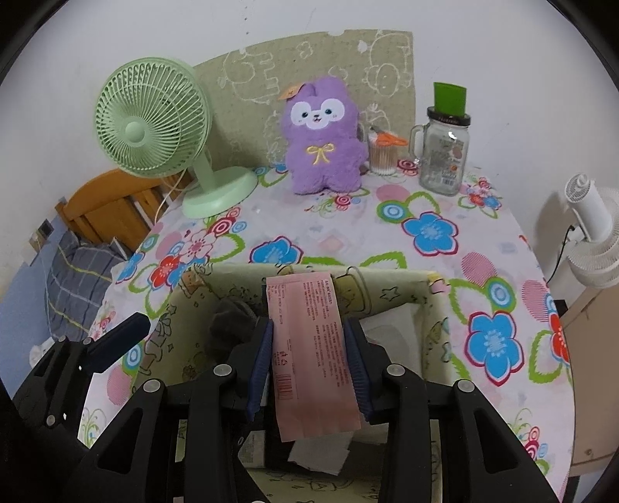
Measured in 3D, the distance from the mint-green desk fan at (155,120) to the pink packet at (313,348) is 0.340 m.
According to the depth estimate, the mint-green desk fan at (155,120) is 0.231 m from the camera.
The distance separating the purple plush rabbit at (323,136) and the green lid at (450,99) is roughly 0.206 m.
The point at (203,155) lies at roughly 0.382 m from the camera.
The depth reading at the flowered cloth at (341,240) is 0.311 m.
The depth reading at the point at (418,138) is 0.343 m.
